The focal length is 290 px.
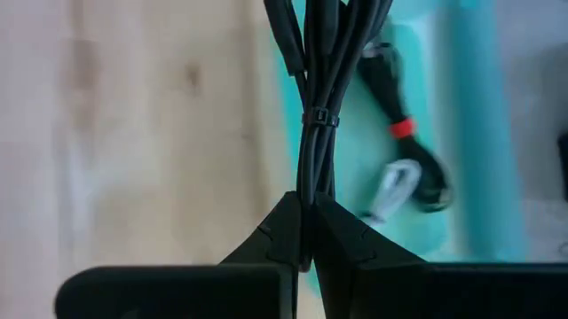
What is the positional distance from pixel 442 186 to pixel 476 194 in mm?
40

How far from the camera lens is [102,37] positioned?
0.185 m

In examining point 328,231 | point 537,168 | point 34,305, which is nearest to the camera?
point 328,231

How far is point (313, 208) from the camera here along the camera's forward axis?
0.308 ft

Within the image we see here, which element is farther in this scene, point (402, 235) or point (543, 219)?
point (543, 219)

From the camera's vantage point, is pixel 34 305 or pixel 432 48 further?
pixel 432 48

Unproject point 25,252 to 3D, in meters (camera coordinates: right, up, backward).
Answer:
(-0.147, -0.055, -0.164)

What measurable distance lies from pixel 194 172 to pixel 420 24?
258mm

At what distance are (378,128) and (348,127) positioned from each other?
0.032m

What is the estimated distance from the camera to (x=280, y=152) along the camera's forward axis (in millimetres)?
228

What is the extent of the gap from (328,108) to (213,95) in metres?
0.134

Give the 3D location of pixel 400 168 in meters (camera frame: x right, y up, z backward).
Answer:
(0.107, -0.010, -0.260)

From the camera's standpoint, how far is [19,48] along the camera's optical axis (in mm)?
169

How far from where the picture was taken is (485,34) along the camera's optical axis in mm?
249

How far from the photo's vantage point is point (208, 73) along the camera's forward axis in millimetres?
211

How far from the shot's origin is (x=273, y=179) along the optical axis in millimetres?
224

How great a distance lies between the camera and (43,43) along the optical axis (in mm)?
173
